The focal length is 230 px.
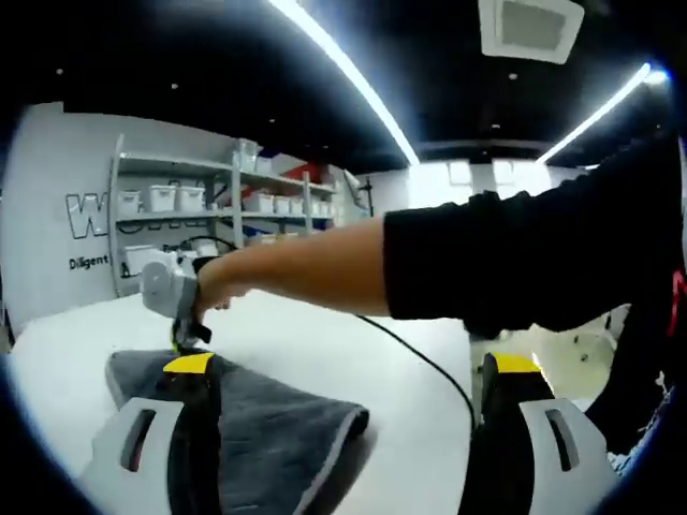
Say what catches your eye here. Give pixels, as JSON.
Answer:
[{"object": "table", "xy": [408, 461]}, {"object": "black cable", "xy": [422, 356]}, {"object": "lettered wall", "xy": [86, 215]}]

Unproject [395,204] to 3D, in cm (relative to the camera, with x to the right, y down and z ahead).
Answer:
(126.9, -136.2, 579.4)

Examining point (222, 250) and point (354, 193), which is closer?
point (354, 193)

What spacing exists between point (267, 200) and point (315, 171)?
7.513ft

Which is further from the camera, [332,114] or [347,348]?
[332,114]

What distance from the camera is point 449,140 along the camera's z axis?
4.165 m

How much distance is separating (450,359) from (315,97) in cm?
330.1

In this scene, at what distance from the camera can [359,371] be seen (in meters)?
0.292

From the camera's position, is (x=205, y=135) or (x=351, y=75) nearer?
(x=351, y=75)

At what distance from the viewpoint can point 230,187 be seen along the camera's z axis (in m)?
2.913

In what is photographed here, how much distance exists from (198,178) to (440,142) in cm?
469.2

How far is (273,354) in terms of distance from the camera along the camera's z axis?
34.5 centimetres

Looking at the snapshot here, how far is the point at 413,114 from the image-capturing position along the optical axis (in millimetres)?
3238

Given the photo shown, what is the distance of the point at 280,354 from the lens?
13.62 inches

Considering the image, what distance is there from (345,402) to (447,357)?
0.188m

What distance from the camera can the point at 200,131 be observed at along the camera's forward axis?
2378 millimetres

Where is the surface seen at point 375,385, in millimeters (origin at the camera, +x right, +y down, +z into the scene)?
(36, 165, 256)

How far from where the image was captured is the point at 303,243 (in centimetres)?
22.8
